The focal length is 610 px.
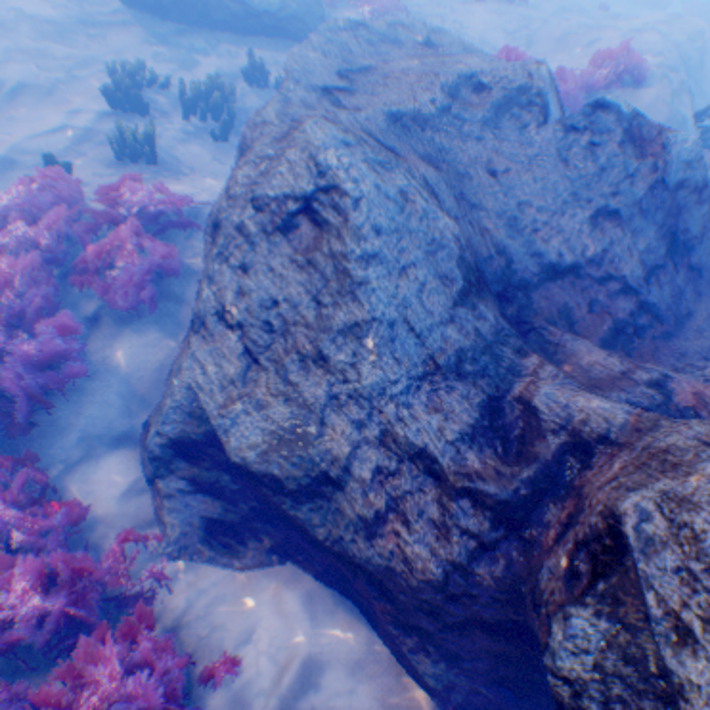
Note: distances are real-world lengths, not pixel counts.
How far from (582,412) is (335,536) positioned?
2.42 meters

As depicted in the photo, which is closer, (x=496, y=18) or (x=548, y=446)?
(x=548, y=446)

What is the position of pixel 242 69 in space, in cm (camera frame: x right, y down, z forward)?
(-236, -617, 1416)

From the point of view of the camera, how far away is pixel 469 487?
4.78 metres

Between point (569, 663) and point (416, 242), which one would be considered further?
point (416, 242)

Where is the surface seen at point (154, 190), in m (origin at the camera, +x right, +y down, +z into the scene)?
(-2.89, -2.38, 9.56)

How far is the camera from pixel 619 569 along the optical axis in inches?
130

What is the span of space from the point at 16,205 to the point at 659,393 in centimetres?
881

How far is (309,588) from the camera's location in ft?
20.7

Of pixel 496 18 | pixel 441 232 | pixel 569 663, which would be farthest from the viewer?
pixel 496 18

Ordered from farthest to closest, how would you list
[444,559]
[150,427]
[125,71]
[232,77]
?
[232,77], [125,71], [150,427], [444,559]

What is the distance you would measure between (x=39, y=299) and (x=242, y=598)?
4527mm

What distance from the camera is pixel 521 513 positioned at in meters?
4.71

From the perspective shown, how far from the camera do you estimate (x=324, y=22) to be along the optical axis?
15.9m

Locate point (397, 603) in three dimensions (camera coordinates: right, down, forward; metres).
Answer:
(0.39, 2.22, 5.29)

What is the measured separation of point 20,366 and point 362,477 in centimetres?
465

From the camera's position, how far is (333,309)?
582 cm

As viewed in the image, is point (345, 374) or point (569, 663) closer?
point (569, 663)

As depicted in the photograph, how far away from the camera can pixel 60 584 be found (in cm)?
601

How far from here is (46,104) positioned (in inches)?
488

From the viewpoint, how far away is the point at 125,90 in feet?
41.5

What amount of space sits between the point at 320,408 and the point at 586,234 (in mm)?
3953

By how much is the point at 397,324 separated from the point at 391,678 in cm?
330
